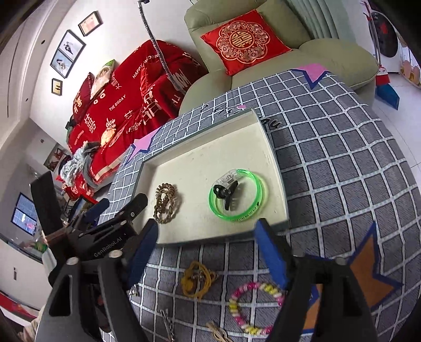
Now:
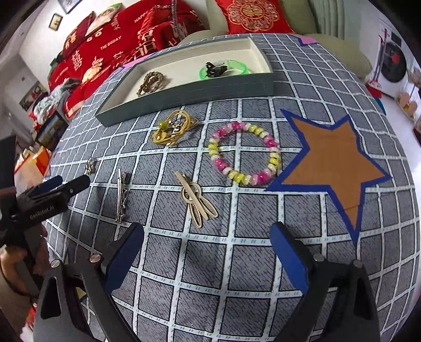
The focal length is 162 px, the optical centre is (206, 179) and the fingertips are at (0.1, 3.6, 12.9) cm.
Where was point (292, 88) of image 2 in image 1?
[313, 205]
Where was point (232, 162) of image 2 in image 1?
[249, 317]
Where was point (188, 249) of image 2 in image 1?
out of view
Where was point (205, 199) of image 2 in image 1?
[230, 339]
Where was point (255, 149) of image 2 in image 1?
[268, 305]
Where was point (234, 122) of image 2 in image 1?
[250, 280]
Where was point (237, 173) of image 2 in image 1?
[252, 328]
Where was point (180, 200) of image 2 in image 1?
[212, 337]
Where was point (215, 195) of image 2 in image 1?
[236, 338]
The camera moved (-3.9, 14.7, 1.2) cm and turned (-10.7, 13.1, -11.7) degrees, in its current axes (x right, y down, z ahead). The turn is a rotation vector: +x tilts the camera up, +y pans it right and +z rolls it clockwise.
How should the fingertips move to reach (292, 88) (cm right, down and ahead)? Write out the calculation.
Same point in image 1: (313, 205)
Lens distortion: too large to triangulate
Depth by eye ≈ 17.8 cm
Right of the camera ≈ 12.2 cm
Down from the camera ≈ -12.9 cm
From the fingertips = (right, down, depth) − fingertips = (12.2, -12.9, 17.8) − (0.1, 3.6, 12.9) = (12.1, -16.5, 4.9) cm
Would the fingertips close on that exact spot? no
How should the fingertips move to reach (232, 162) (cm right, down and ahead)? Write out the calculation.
Same point in image 1: (249, 317)
Lens distortion: too large to triangulate
Depth by eye ≈ 14.8 cm
Right of the camera = (x − centre x) × depth ÷ focal length = (232 − 206) × 14.8 ÷ 162 = 2.4 cm
Down from the camera = (y − centre y) × depth ÷ focal length = (162 − 179) × 14.8 ÷ 162 = -1.6 cm
From the fingertips = (right, down, depth) − fingertips = (2.4, -1.6, 14.8) − (0.1, 3.6, 12.9) = (2.3, -5.2, 1.9) cm
Would the fingertips close on that exact spot? no
